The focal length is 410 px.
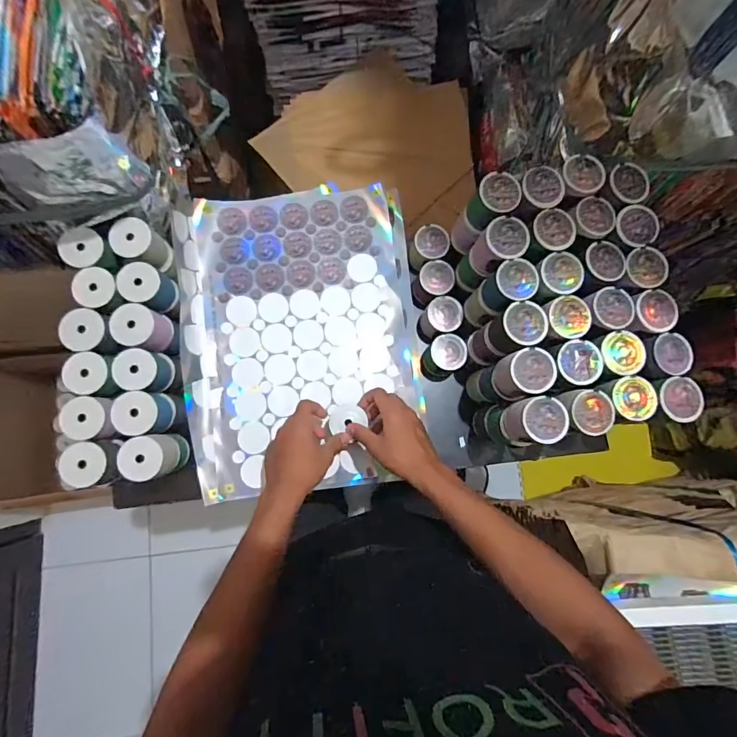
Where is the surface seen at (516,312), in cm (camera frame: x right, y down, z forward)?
(18.6, -7.0, 52.0)

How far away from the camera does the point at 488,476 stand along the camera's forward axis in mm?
1425

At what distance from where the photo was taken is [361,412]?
623mm

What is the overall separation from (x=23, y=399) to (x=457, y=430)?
3.894 ft

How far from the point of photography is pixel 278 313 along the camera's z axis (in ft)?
2.263

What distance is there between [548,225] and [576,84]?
9.30 inches

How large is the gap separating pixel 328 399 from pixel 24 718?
4.705ft

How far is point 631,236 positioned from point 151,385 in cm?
66.1

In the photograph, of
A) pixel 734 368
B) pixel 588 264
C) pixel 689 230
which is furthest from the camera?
pixel 734 368

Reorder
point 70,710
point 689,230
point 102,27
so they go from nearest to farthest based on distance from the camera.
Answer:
point 102,27
point 689,230
point 70,710

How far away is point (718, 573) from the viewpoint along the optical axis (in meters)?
0.635

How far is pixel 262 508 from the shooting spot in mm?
476

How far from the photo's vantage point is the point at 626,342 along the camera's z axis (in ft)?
1.721

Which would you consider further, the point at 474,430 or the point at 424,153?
the point at 424,153

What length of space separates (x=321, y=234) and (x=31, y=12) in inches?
16.28

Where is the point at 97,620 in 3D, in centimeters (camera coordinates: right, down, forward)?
(-85.0, 79.1, 130.1)

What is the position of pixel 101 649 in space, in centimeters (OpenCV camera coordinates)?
(-82.1, 86.3, 127.6)

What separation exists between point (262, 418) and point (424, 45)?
31.84 inches

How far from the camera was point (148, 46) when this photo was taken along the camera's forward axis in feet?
1.776

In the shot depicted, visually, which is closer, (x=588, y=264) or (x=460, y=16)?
(x=588, y=264)

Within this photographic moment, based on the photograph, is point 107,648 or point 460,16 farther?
point 107,648

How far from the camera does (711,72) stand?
40.4cm

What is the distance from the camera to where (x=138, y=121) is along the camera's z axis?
48.0 centimetres
